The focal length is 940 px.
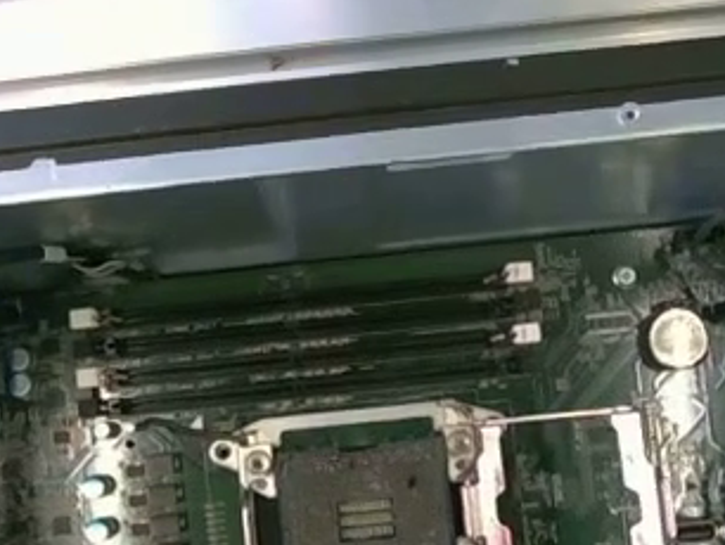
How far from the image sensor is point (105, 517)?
0.315 meters

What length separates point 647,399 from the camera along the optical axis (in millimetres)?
328

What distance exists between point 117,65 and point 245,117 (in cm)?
20.3

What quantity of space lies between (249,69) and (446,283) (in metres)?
0.116

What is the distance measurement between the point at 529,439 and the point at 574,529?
34 millimetres

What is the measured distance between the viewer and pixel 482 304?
329 millimetres

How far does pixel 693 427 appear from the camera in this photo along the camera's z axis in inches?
12.89

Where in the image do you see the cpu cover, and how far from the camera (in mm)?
[584, 510], 322 mm

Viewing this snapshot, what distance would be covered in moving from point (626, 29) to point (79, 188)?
0.255 m

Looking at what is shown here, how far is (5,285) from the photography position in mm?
315

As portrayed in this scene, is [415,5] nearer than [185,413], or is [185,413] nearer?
[185,413]

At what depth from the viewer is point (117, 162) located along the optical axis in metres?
0.186

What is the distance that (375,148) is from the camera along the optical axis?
0.187 metres

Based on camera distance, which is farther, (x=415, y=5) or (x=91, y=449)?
(x=415, y=5)

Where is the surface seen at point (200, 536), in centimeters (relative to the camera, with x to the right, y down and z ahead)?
(-5.6, 9.1, 31.7)

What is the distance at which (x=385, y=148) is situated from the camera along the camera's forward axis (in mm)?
187

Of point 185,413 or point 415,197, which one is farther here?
point 185,413

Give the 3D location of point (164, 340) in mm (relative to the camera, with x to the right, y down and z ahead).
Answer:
(-69, 24, 326)
